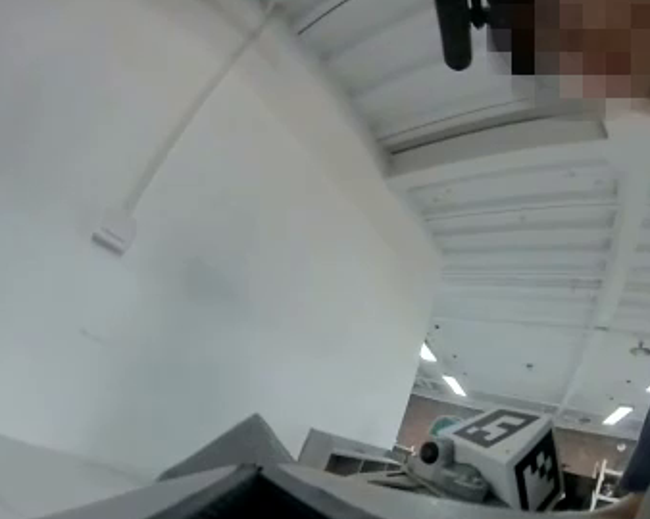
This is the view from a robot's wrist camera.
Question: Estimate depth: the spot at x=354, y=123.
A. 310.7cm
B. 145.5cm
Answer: B.

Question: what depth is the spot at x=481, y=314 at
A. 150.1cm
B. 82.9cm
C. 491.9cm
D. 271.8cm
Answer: D.

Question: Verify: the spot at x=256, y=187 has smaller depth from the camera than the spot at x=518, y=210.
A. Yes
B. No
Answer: A.

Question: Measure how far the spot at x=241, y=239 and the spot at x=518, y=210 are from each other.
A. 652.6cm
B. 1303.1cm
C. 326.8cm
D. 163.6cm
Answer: D.

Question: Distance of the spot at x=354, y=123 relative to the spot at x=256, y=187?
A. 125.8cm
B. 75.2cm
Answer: B.

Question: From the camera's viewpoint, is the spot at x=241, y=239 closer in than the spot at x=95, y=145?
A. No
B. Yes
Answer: A.

